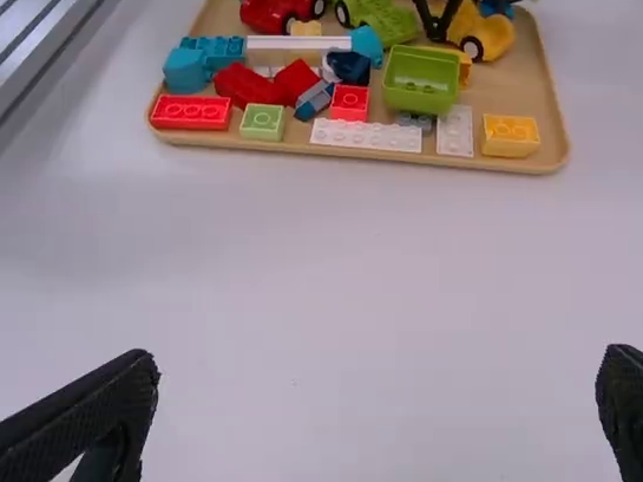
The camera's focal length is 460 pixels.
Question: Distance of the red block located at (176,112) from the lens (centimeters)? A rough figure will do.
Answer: 40 centimeters

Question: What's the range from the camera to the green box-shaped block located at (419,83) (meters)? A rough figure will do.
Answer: 0.43 meters

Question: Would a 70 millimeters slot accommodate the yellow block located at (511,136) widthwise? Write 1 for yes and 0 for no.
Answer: 1

